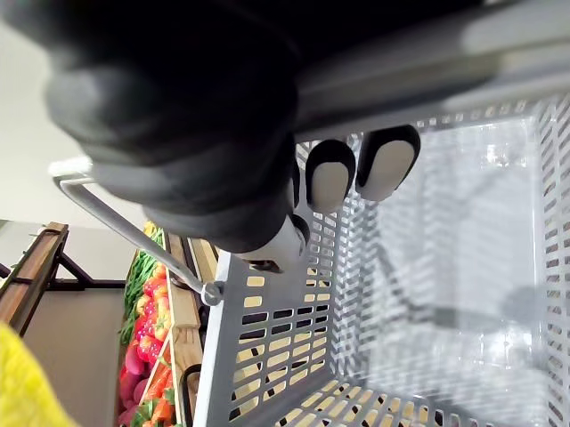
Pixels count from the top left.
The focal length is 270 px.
> How far apart, point to point, are the spot at pixel (420, 253) and the spot at pixel (399, 224) (centimetres)?
3.9
> How far apart, point to point, are the spot at pixel (109, 186) and the spot at pixel (320, 398) (centimetres)?
26.9
> How far apart, point to point, are the spot at pixel (545, 341) and the spot at pixel (323, 292) (centimetres)?
19.3
> For this image, is the camera closer to the spot at pixel (109, 186) or not, when compared with the spot at pixel (323, 292)? Yes or no?
Yes
> From the camera, how far is the spot at pixel (320, 398) (centimetres)?
25.1
> depth check: the spot at pixel (378, 168) vs the spot at pixel (545, 341), which is farther
spot at pixel (545, 341)
